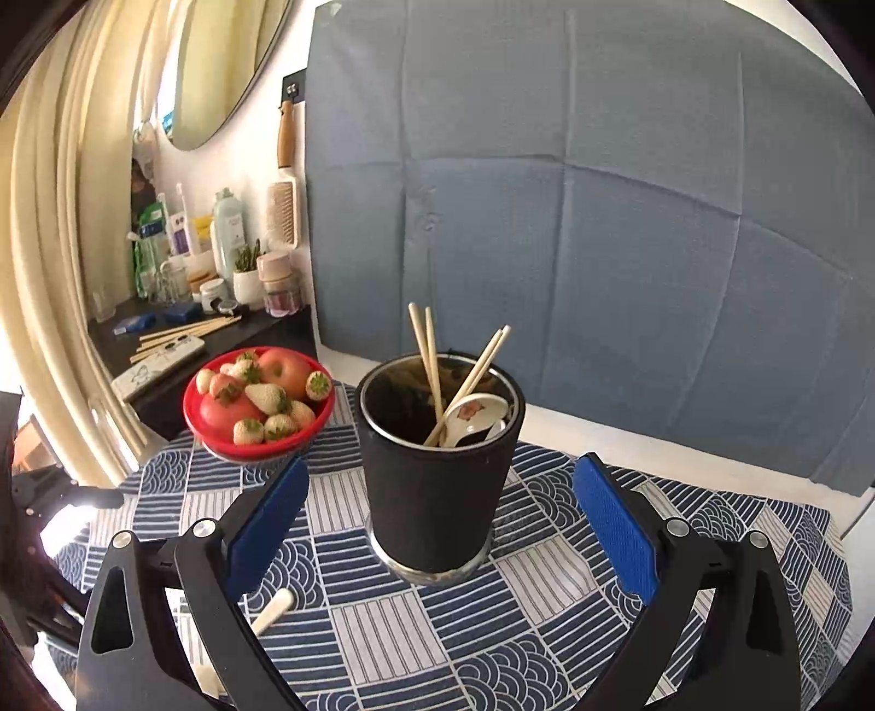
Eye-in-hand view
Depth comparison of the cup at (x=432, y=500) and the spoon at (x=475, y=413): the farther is the spoon.
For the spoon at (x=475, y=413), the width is 1.1in.
